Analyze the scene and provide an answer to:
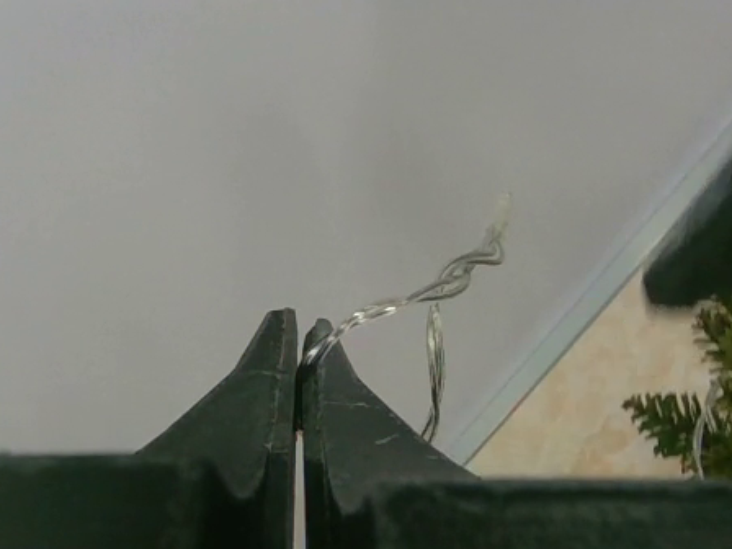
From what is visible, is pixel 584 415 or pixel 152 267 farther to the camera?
pixel 584 415

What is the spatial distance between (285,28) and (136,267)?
0.17m

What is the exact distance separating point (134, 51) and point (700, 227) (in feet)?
1.09

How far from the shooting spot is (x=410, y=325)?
60.1cm

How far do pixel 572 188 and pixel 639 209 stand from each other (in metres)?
0.10

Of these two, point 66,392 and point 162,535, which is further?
point 66,392

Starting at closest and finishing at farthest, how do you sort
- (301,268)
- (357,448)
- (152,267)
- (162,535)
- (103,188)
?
(162,535) < (357,448) < (103,188) < (152,267) < (301,268)

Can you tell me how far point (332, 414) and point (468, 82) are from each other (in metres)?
0.46

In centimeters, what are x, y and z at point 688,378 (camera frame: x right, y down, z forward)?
(25.9, 8.3, 60.1)

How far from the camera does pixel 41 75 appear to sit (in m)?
0.35

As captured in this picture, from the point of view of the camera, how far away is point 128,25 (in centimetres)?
36.8

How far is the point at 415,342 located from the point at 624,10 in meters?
0.32

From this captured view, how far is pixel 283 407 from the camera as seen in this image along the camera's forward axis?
9.6 centimetres

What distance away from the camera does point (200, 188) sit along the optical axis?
43.6 centimetres

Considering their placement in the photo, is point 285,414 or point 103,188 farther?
point 103,188

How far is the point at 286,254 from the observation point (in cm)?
49.7

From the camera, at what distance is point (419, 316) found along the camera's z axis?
1.970ft

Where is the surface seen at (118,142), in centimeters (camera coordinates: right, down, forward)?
(-14.3, -7.6, 39.3)

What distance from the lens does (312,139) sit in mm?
466

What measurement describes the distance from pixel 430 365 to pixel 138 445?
26.6cm

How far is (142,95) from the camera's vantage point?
1.278 ft

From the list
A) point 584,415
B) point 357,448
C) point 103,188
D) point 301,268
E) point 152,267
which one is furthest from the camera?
point 584,415

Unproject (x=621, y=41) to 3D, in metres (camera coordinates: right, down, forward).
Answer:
(0.206, -0.189, 0.585)
